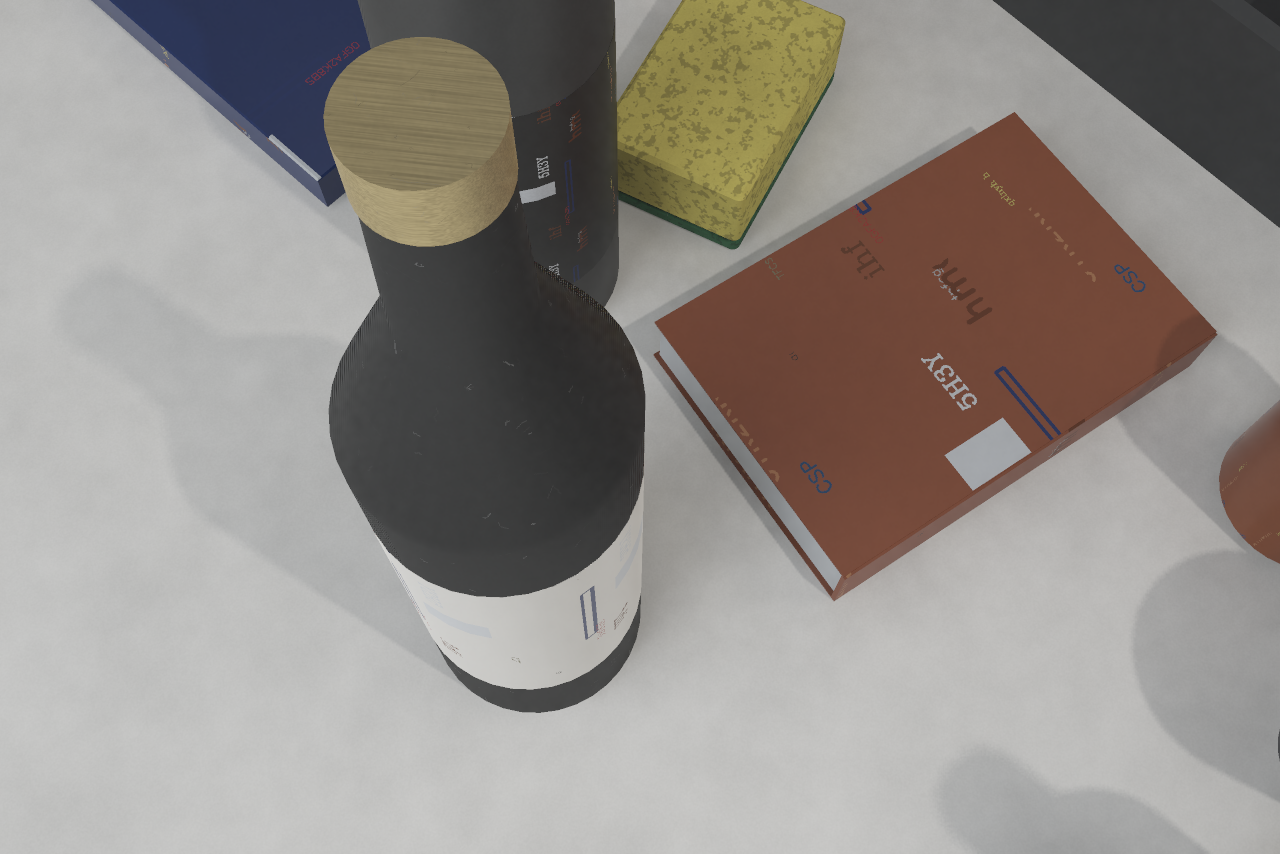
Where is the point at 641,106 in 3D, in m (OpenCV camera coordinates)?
(0.001, -0.127, 0.533)

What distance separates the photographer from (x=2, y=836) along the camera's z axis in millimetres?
461

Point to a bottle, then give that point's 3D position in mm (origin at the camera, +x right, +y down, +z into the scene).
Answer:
[483, 391], at (-32, -7, 273)

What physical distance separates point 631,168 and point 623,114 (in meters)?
0.02

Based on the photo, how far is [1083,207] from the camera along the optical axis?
1.735 feet

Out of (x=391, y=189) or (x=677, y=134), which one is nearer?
(x=391, y=189)

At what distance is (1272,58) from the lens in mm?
506

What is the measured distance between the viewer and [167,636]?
1.603ft

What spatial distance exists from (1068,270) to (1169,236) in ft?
0.23

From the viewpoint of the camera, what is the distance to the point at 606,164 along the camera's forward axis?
1.501 ft

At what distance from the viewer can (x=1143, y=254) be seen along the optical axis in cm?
52.1

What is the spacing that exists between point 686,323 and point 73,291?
25.0 cm

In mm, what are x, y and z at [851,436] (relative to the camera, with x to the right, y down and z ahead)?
(77, 3, 490)

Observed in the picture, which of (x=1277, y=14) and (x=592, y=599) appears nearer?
(x=592, y=599)

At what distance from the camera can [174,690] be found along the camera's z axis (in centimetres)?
48.1

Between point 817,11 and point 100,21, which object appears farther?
point 100,21

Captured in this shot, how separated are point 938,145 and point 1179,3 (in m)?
0.11

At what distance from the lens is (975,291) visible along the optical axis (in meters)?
0.51

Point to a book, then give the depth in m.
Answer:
(927, 350), 0.504 m
